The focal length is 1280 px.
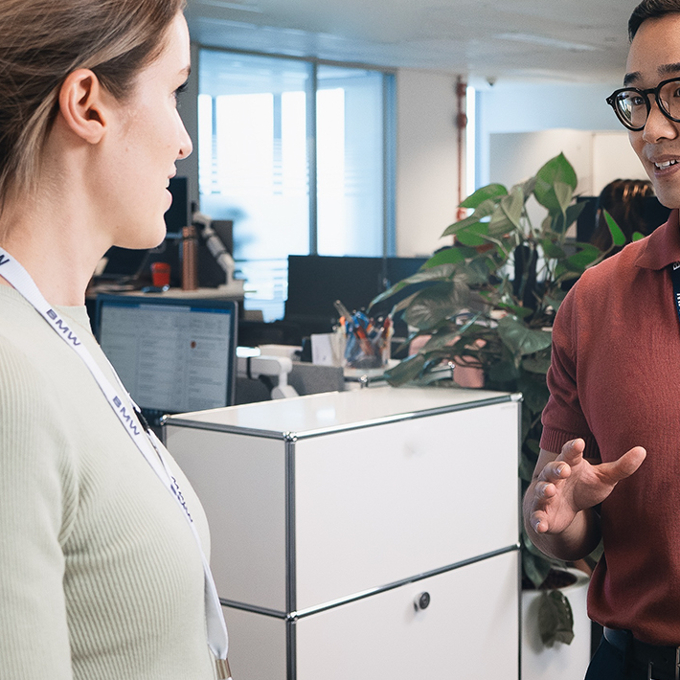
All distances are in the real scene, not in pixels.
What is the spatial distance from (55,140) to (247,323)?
5138 mm

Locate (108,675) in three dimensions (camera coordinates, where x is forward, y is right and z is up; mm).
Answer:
(943, -170, -247)

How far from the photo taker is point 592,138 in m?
11.7

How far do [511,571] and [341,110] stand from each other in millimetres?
9243

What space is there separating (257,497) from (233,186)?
847 centimetres

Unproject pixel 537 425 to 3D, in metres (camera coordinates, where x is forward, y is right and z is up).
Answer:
(2.99, 0.47, -0.20)

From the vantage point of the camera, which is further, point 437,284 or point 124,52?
point 437,284

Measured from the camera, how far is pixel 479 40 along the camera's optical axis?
9977 mm

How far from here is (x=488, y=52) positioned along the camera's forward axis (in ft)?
35.1

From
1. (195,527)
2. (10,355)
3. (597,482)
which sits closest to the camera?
(10,355)

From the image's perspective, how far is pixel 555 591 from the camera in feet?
9.49

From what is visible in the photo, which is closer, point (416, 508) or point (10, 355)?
point (10, 355)

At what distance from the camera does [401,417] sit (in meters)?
2.42

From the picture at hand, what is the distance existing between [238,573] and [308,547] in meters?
0.15

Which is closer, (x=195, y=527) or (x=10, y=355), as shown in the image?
(x=10, y=355)

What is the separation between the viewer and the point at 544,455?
1792 mm

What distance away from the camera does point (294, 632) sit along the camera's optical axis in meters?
2.27

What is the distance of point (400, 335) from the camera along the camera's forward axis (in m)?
5.06

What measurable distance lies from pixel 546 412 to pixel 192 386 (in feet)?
3.96

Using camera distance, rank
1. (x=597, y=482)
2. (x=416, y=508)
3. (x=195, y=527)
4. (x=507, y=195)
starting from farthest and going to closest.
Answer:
(x=507, y=195) > (x=416, y=508) > (x=597, y=482) > (x=195, y=527)

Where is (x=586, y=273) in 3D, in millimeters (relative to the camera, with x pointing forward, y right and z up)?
(1769, 342, 92)

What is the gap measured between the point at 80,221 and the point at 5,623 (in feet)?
1.11

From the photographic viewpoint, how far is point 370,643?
2.42m
